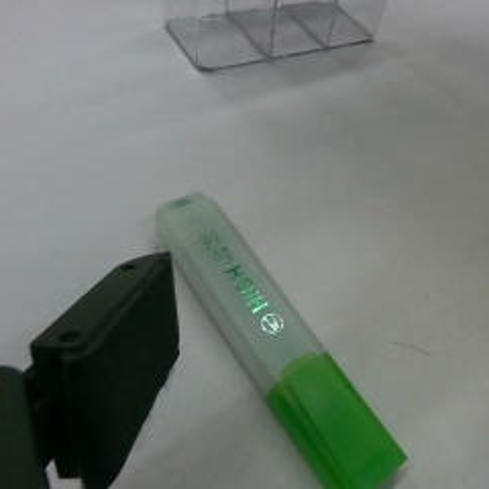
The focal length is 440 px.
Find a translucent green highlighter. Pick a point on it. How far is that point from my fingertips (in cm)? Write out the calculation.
Where the fingertips would meet: pixel (345, 274), depth: about 11.4 cm
Translucent green highlighter: pixel (351, 451), depth: about 12.4 cm
Ahead = object depth - fingertip depth = 12.4 - 11.4 = 1.0 cm
Right of the fingertips: about 0.3 cm
Down from the fingertips: about 5.1 cm
Distance = sqrt(ahead^2 + right^2 + down^2) = sqrt(1.0^2 + 0.3^2 + 5.1^2) = 5.2 cm
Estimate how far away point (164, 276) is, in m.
0.092
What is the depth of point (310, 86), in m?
0.254
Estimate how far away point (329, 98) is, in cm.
25.0
